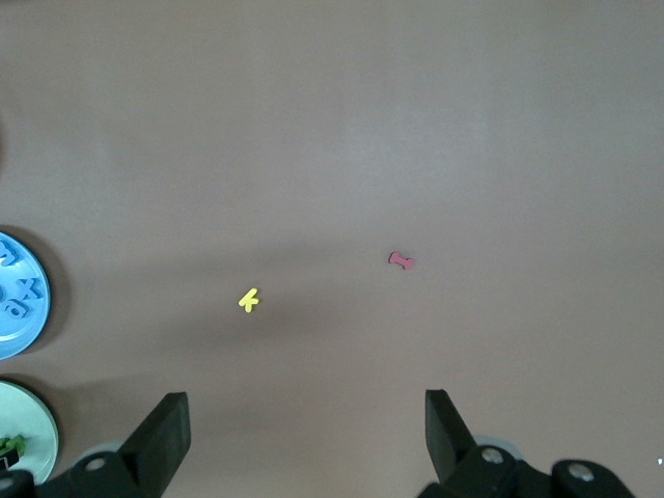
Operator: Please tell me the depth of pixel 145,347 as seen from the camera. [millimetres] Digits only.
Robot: 606
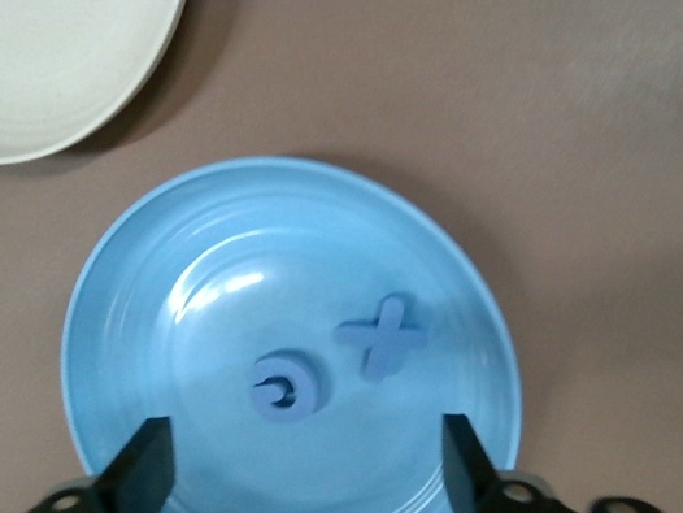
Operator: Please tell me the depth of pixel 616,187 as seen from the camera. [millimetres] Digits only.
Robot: 193
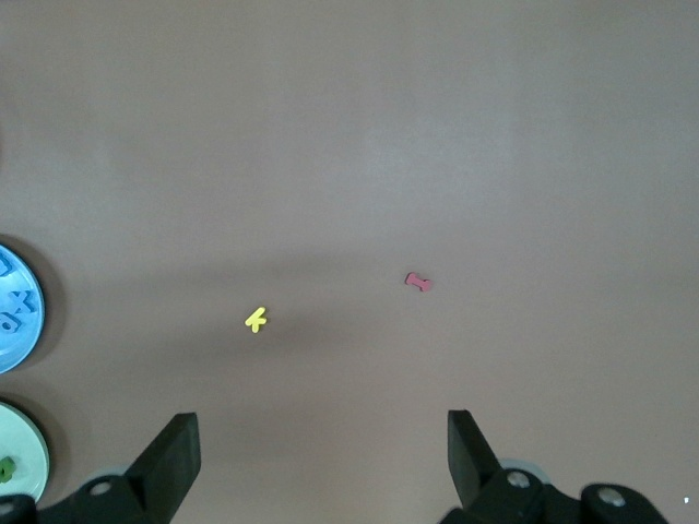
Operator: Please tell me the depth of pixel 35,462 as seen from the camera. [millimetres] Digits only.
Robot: 599
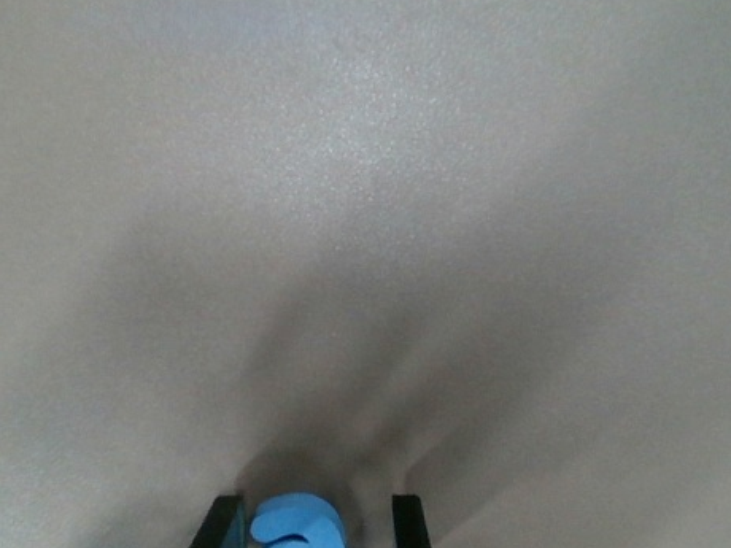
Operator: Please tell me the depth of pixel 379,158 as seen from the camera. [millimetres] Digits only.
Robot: 151
